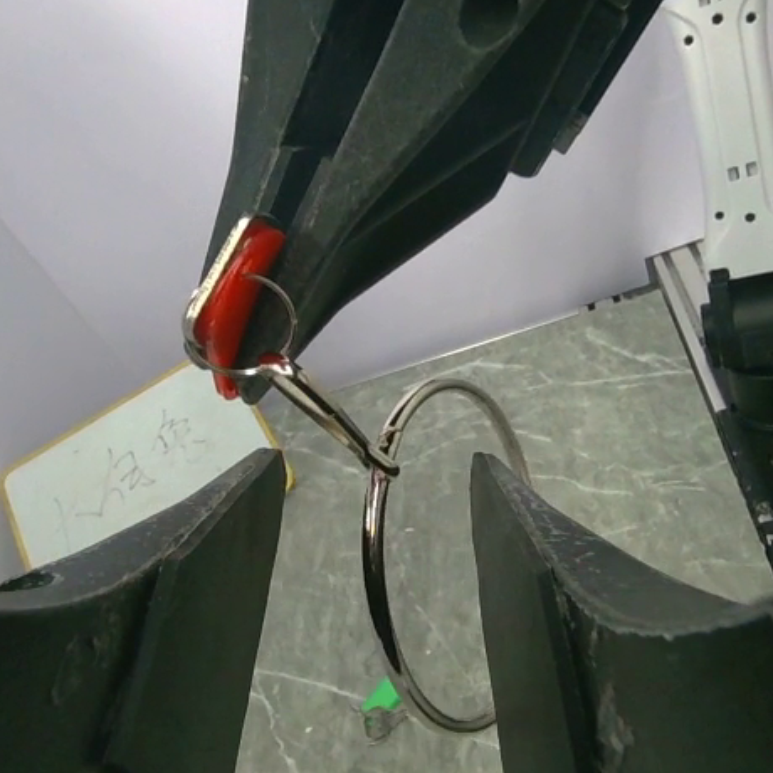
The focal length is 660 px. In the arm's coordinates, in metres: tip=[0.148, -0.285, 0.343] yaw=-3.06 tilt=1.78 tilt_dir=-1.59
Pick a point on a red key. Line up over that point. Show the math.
Red key: pixel (232, 320)
Spot straight below the gripper: (407, 474)
Error right in the image ~ -0.005 m
Error up in the image ~ -0.015 m (measured parallel to the ground, though from here the point appears above the landing spot)
Image right, in the arm's axes = (cos(yaw), sin(yaw)) = (cos(-3.06), sin(-3.06)) = (-0.997, -0.082)
Image up, in the arm's axes = (-sin(yaw), cos(yaw)) = (0.082, -0.997)
Move = error right * image right + error up * image up = -0.005 * (-0.997, -0.082) + (-0.015) * (0.082, -0.997) = (0.004, 0.015) m
Target = tip + move = (0.148, -0.285) + (0.004, 0.015) = (0.152, -0.270) m
Length of the move = sqrt(0.004**2 + 0.015**2) = 0.016 m
Lined up before moving (within 0.02 m)? 0.016 < 0.02, so yes
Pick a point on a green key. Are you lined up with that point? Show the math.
Green key: pixel (382, 698)
Spot straight below the gripper: (407, 474)
Error right in the image ~ -0.175 m
Error up in the image ~ 0.149 m (measured parallel to the ground, though from here the point appears below the landing spot)
Image right, in the arm's axes = (cos(yaw), sin(yaw)) = (cos(-3.06), sin(-3.06)) = (-0.997, -0.082)
Image up, in the arm's axes = (-sin(yaw), cos(yaw)) = (0.082, -0.997)
Move = error right * image right + error up * image up = -0.175 * (-0.997, -0.082) + 0.149 * (0.082, -0.997) = (0.187, -0.134) m
Target = tip + move = (0.148, -0.285) + (0.187, -0.134) = (0.335, -0.419) m
Length of the move = sqrt(0.187**2 + (-0.134)**2) = 0.230 m
Lined up (within 0.02 m)? 0.230 >= 0.02, so no
